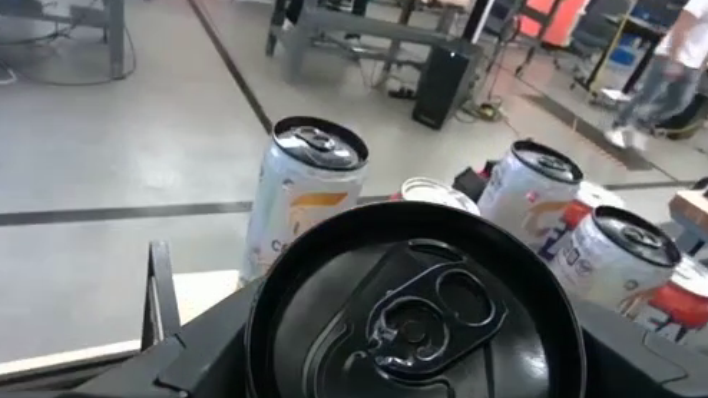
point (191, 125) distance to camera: 2551 millimeters
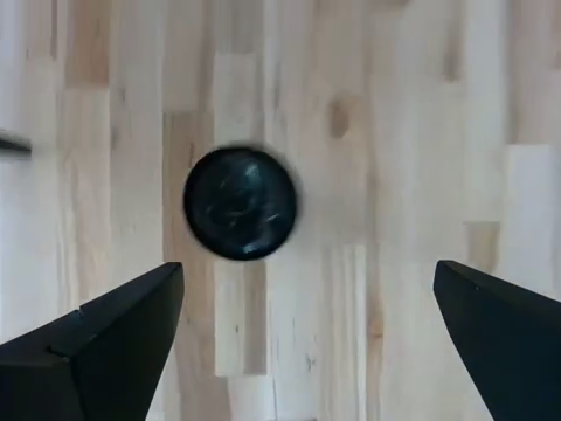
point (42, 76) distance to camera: 318 millimeters
